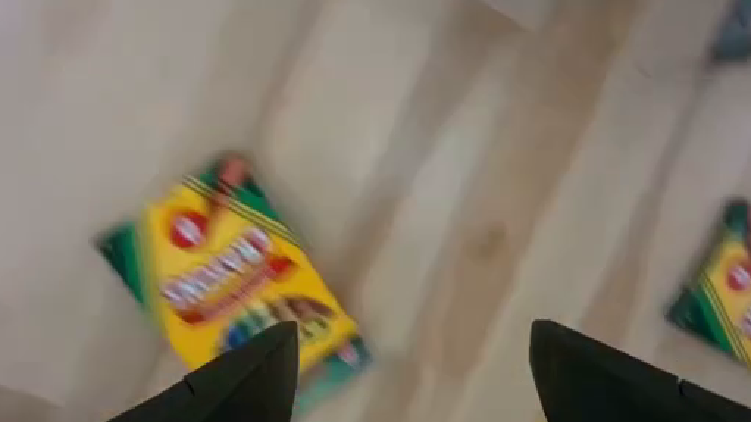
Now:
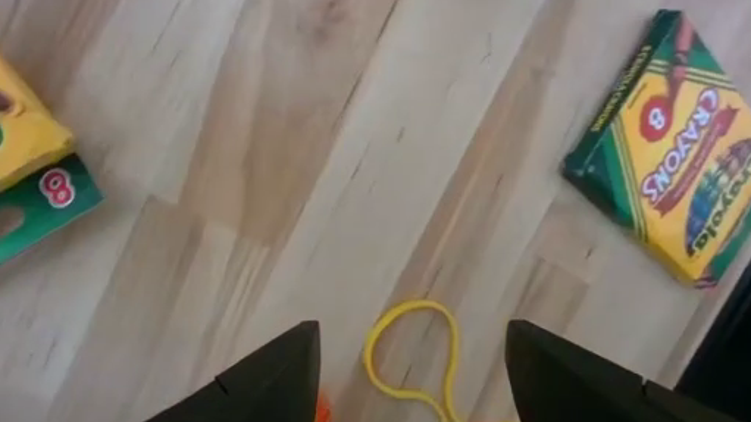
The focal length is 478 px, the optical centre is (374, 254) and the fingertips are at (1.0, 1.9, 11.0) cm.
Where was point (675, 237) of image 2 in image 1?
out of view
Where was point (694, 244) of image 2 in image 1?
out of view
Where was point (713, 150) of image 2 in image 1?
out of view
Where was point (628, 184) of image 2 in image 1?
[723, 323]
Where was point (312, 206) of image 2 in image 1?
[485, 352]
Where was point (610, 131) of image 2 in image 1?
[700, 286]
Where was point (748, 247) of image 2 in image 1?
out of view
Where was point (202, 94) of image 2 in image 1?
[421, 293]
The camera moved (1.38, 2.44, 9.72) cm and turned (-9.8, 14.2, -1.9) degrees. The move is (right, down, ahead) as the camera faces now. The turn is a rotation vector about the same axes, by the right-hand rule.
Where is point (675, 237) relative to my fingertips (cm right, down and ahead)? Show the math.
Same point in image 1: out of view, so can't triangulate
Depth by eye ~ 21.0 cm
Right of the camera ~ 13.4 cm
Down from the camera ~ -0.8 cm
From the fingertips = (right, down, depth) - fingertips = (13.4, -0.8, 21.0) - (1.0, 1.9, 11.0) = (12.4, -2.7, 10.0) cm
Is that point where the fingertips would close? no
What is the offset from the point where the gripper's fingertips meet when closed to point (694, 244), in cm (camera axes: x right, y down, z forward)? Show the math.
Same point in image 1: out of view, so can't triangulate
Depth by eye ~ 21.6 cm
Right of the camera ~ 14.7 cm
Down from the camera ~ -0.4 cm
From the fingertips = (right, down, depth) - fingertips = (14.7, -0.4, 21.6) - (1.0, 1.9, 11.0) = (13.7, -2.3, 10.6) cm
Is that point where the fingertips would close? no
